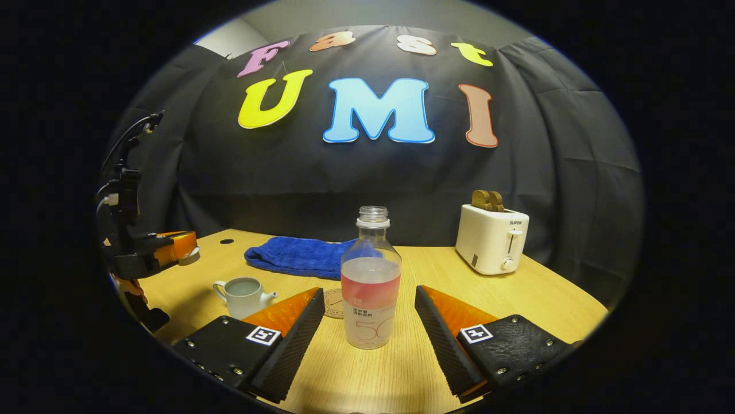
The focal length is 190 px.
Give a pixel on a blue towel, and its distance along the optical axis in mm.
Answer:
[299, 256], 402 mm

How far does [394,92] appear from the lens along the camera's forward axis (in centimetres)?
50.6

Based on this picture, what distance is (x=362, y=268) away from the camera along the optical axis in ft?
0.46

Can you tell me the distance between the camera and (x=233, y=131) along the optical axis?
567 millimetres

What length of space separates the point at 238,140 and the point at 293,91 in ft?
1.04

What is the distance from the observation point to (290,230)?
0.63m

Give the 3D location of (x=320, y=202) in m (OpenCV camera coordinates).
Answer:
(-0.153, -0.034, 0.591)

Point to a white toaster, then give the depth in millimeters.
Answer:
(491, 238), 314 millimeters

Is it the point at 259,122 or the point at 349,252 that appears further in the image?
the point at 259,122

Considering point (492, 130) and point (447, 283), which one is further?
point (492, 130)

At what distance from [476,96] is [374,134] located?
1.462 ft

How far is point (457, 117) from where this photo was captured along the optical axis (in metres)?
0.49

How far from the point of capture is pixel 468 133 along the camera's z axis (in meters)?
0.50

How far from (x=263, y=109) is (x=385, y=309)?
0.82m

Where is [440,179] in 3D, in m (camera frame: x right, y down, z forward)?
(0.226, -0.113, 0.534)

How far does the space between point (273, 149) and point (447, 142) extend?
1.981 ft

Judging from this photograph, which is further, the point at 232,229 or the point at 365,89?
the point at 232,229

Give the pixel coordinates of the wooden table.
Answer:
(551, 299)

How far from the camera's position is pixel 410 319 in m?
0.23

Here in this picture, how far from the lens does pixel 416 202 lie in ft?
1.82
